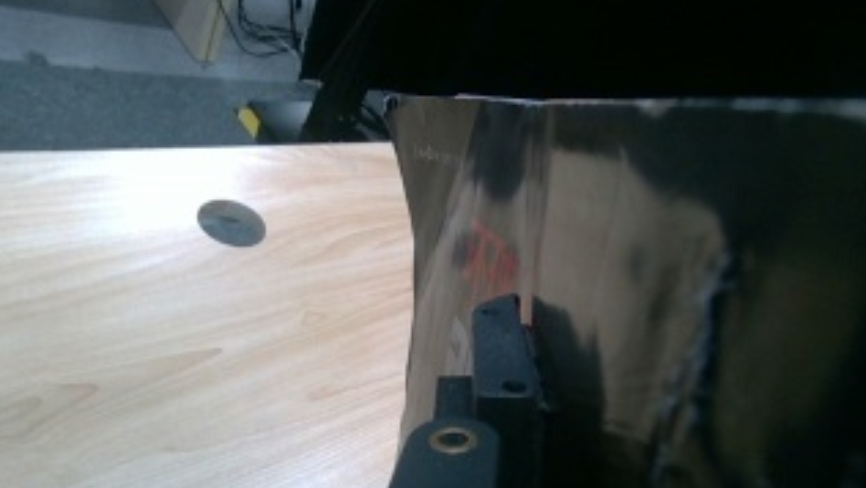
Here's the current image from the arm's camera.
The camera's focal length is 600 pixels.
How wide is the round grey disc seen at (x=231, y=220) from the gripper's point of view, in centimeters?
4.7 centimeters.

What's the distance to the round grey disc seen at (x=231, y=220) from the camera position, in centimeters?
44.9 centimeters.

